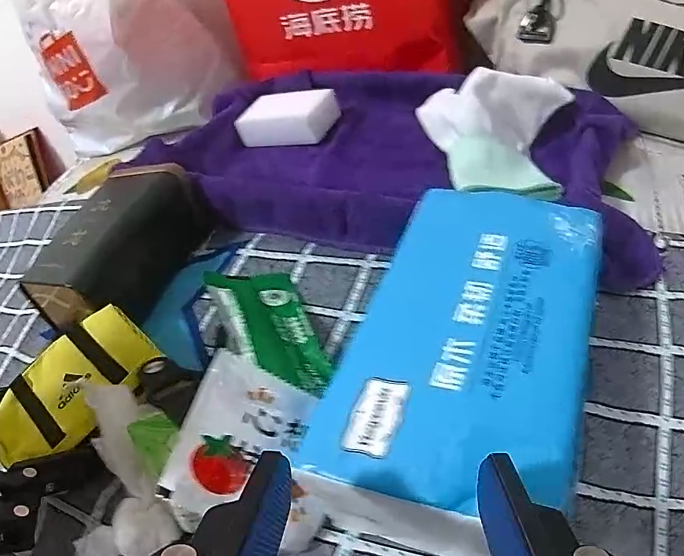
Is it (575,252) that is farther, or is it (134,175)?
(134,175)

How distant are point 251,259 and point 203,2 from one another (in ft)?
1.428

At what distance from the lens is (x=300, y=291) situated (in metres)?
0.288

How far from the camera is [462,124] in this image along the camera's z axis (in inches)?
12.41

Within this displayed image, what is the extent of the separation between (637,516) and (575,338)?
8.1 centimetres

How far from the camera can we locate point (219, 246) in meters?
0.338

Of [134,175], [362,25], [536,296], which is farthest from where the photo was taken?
[362,25]

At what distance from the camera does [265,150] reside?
0.426m

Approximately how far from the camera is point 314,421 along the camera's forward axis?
157 mm

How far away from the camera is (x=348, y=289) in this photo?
27.9 centimetres

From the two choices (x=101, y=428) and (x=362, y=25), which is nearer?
(x=101, y=428)

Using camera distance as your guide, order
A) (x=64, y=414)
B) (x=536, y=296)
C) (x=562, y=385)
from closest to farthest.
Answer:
(x=562, y=385)
(x=536, y=296)
(x=64, y=414)

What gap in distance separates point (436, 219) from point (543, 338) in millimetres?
83

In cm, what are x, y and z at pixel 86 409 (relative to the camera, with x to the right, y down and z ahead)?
(-13.4, 6.3, 22.0)

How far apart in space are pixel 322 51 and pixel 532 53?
0.208 meters

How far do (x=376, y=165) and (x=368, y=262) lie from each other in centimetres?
10.6

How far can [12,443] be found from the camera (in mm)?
197

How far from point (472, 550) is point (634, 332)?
140mm

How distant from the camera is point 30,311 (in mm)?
345

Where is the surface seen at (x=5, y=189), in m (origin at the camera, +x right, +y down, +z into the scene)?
(-0.733, -0.216, 0.858)

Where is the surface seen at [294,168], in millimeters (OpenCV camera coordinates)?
(-39, -89, 387)

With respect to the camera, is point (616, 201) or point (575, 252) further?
point (616, 201)

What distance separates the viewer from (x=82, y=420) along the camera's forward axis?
216mm
